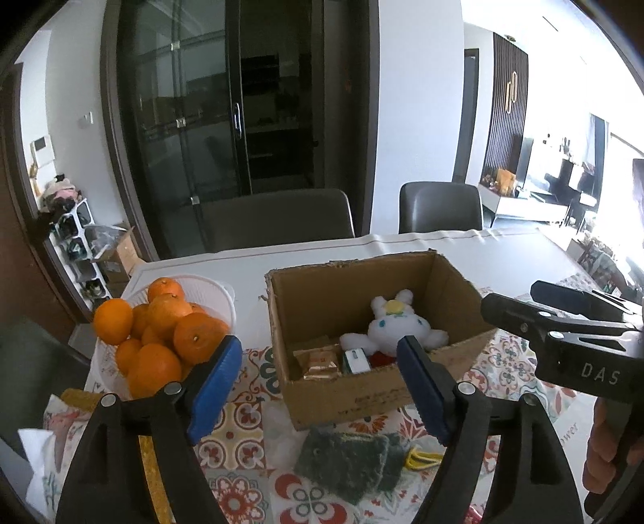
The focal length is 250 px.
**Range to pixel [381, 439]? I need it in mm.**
About 234 millimeters.

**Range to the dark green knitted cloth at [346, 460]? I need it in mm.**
About 220 millimeters.

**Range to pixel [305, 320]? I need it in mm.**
About 343 millimeters.

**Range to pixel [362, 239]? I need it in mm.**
About 624 millimeters.

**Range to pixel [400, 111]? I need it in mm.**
About 1122 millimeters.

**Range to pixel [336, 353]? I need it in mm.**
About 333 millimeters.

